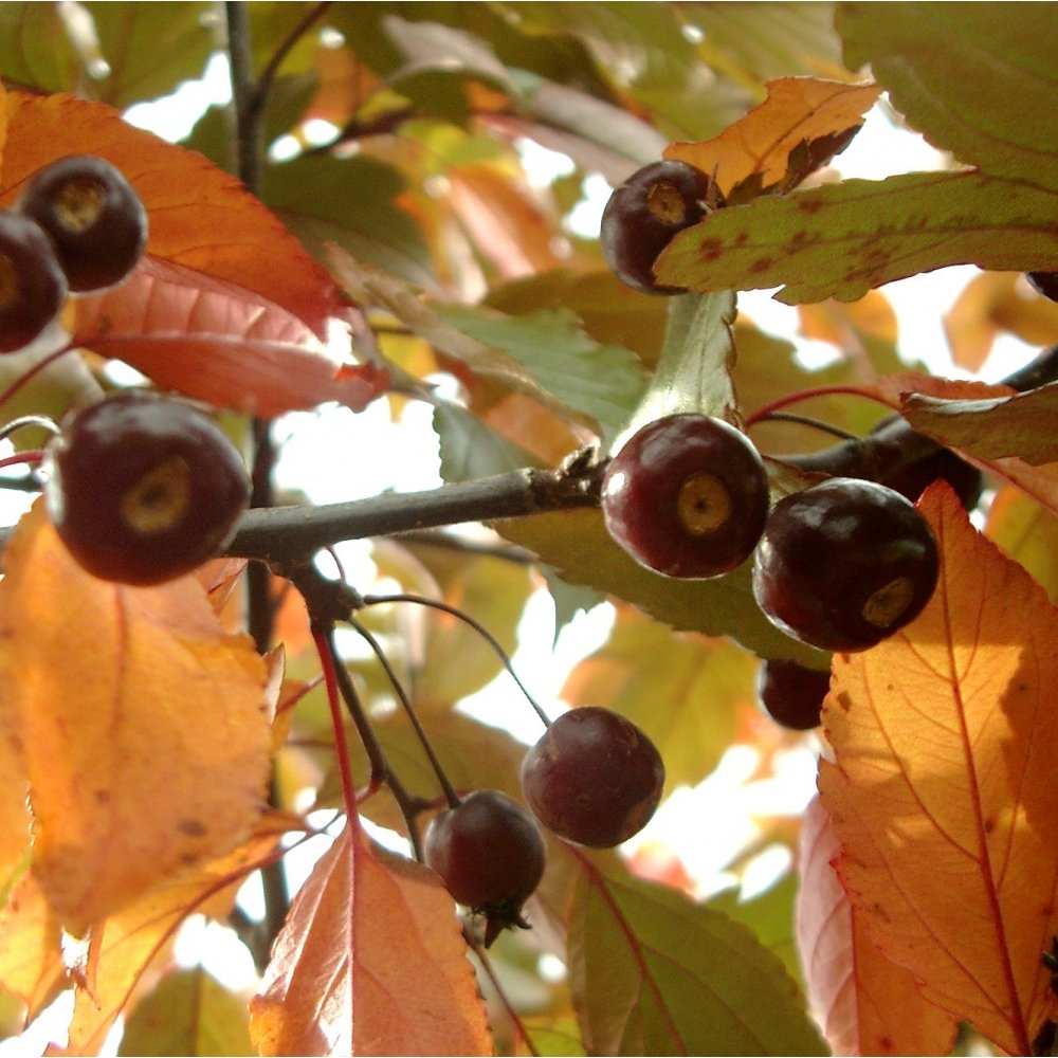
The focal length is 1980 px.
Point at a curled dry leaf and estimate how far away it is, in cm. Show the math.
Position in the image: (219, 343)
Opposite edges: (77, 301), (380, 391)
Apparent size = √((380 − 77)² + (391 − 301)²) = 316 px
True size ≈ 2.5 cm
Depth = focal length × true size / apparent size = 1980 × 2.5 / 316 = 15.7 cm
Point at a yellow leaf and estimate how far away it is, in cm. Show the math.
Position in the image: (781, 132)
Opposite edges: (664, 156), (880, 90)
Apparent size = √((880 − 664)² + (156 − 90)²) = 226 px
True size ≈ 1.9 cm
Depth = focal length × true size / apparent size = 1980 × 1.9 / 226 = 16.6 cm
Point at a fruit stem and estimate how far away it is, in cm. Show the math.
Position in the image: (374, 745)
Opposite edges: (327, 624), (420, 859)
Apparent size = √((420 − 327)² + (859 − 624)²) = 253 px
True size ≈ 2.4 cm
Depth = focal length × true size / apparent size = 1980 × 2.4 / 253 = 18.8 cm
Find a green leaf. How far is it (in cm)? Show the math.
Position in the image: (651, 588)
Opposite edges: (498, 522), (822, 658)
Apparent size = √((822 − 498)² + (658 − 522)²) = 351 px
True size ≈ 3.2 cm
Depth = focal length × true size / apparent size = 1980 × 3.2 / 351 = 18.1 cm
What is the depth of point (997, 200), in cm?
15.0
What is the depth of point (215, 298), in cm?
16.3
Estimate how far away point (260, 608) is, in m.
0.232
